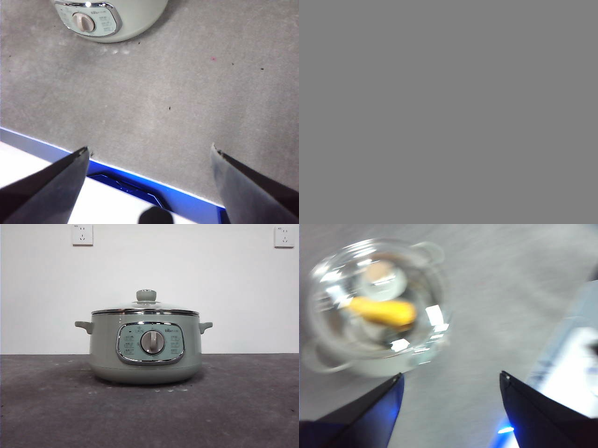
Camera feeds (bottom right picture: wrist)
### Could you tell me the side and height adjustment to line the gripper up with the lid at pixel column 380, row 280, in m?
left 0.110 m and up 0.038 m

### How far forward along the approach axis does the pot at pixel column 373, row 359 sit relative to the gripper's fingertips, in m?
0.190 m

### Determine whether the yellow corn at pixel column 383, row 312 is within 0.1 m of the end-effector fingertips. (yes/no)
no

### What's the forward offset of the lid at pixel column 380, row 280 from the fingertips along the tool axis, in m?
0.227 m

### Which way is the pot at pixel column 373, row 359, left or right of the gripper jaws?
left

